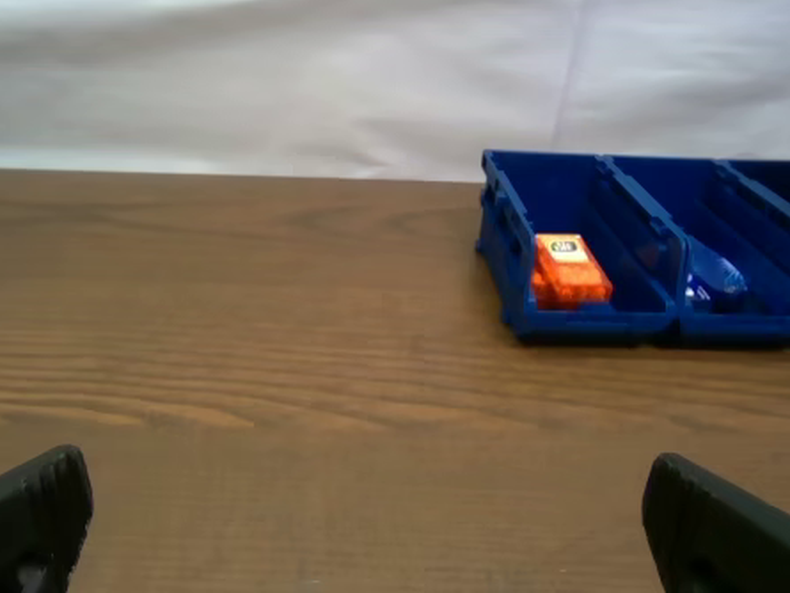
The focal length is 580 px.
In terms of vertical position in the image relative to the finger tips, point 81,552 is further down.
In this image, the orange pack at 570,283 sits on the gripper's right.
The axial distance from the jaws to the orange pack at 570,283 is 27 centimetres.
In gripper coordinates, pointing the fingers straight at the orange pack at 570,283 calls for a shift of 12 centimetres to the right and 10 centimetres down.
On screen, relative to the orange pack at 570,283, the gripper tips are lower.
